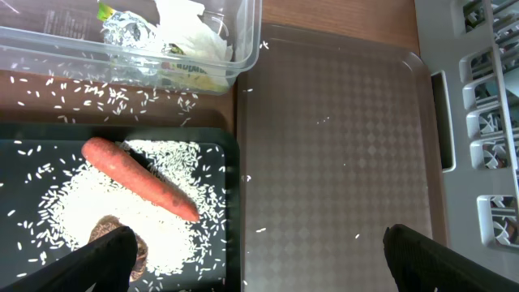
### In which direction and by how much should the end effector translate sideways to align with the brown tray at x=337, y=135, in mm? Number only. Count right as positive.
103

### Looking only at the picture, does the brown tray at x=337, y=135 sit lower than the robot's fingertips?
no

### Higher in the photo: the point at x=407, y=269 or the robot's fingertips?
the robot's fingertips

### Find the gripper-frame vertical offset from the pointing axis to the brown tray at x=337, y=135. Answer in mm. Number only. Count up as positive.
-71

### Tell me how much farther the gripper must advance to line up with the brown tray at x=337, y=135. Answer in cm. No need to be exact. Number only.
26

